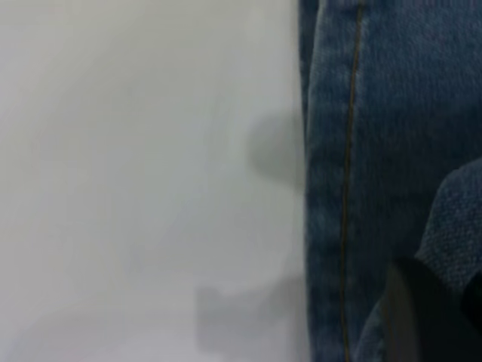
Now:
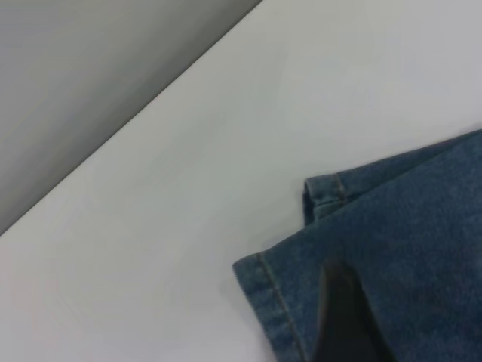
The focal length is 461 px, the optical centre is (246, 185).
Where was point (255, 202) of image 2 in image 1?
out of view
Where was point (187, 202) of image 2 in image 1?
out of view
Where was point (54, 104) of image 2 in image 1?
out of view
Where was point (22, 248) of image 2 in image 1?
out of view
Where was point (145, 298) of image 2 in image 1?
[59, 118]
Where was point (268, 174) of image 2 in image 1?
out of view
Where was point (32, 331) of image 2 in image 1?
out of view
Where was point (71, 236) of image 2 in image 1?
out of view
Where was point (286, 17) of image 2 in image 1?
out of view
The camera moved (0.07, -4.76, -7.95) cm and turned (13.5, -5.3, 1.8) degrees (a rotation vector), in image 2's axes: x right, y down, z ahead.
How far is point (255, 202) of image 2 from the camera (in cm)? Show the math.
In image 1: out of view, so can't triangulate
Depth by eye ~ 28.2 cm
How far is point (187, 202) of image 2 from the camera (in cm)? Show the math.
In image 1: out of view, so can't triangulate
Depth by eye ~ 29.8 cm
